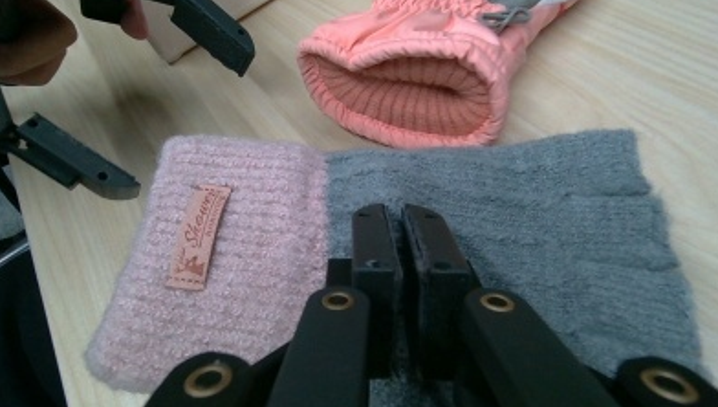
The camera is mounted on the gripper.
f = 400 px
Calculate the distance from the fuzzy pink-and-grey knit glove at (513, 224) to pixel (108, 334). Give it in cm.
~13.0 cm
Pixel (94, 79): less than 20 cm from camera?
No
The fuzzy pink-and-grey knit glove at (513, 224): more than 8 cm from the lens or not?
Yes
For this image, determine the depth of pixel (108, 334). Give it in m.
~0.106 m
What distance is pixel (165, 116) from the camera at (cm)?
~23.8 cm
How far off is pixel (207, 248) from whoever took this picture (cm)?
~12.3 cm
